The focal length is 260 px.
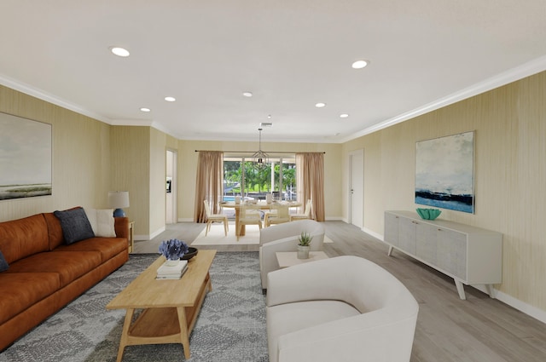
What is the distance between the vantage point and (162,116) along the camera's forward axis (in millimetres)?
5035

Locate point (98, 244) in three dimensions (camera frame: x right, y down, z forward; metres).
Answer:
(-2.27, 0.83, 3.44)

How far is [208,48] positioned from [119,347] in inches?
98.8

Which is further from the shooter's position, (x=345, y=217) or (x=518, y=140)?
(x=345, y=217)

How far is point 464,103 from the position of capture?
349 cm

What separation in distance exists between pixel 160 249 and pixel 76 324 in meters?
0.99

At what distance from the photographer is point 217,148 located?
7.64 metres

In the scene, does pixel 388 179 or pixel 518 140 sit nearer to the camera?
pixel 518 140

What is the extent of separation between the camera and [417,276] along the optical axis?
3.62 metres

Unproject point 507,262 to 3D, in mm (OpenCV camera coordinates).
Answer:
(2560, 895, 2885)

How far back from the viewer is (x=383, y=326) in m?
1.23

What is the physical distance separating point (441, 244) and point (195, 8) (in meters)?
3.56

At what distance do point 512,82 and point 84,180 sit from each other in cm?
621

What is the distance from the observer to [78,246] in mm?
3334

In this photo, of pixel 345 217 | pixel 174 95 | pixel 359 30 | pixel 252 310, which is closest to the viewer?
pixel 359 30

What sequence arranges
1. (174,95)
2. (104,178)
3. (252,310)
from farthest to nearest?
(104,178)
(174,95)
(252,310)

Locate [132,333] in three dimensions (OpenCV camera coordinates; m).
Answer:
(-1.09, 1.19, 2.05)

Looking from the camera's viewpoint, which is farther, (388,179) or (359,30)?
(388,179)

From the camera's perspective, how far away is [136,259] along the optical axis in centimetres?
425

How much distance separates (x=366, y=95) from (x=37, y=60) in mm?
3794

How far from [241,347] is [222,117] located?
159 inches

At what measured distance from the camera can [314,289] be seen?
1.98 metres

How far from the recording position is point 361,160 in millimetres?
6906
